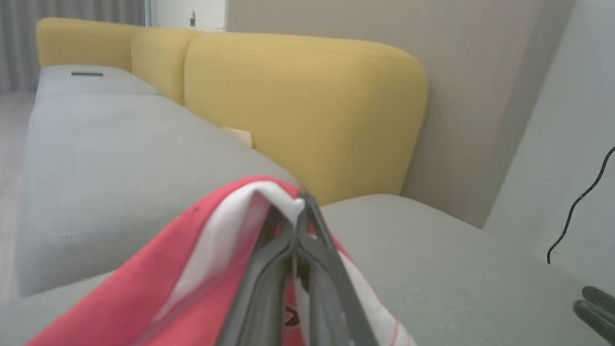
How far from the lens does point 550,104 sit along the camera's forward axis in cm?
83.6

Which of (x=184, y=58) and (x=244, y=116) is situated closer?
(x=244, y=116)

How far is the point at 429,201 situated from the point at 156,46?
171.6 centimetres

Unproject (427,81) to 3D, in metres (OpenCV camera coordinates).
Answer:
(0.317, -0.243, 0.795)

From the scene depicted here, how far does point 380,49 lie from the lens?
705mm

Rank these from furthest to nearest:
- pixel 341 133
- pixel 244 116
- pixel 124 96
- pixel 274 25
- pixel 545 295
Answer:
pixel 274 25
pixel 124 96
pixel 244 116
pixel 341 133
pixel 545 295

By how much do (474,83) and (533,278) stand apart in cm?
49.6

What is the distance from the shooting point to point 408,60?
74.1 centimetres

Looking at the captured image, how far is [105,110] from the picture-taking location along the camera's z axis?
0.946 meters

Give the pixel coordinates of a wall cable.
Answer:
[606, 163]

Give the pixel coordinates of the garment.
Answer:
[178,296]

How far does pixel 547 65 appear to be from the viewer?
0.801m

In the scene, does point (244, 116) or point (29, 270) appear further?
point (244, 116)

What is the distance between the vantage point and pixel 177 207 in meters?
0.532

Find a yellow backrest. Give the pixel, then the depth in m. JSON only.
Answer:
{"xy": [304, 108], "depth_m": 0.772}

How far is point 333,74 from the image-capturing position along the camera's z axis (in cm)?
69.7

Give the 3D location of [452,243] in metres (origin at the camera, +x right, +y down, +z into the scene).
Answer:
(0.236, 0.116, 0.489)

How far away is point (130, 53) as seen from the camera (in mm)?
2270

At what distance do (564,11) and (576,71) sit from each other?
0.157 m

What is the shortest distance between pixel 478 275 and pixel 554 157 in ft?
2.133
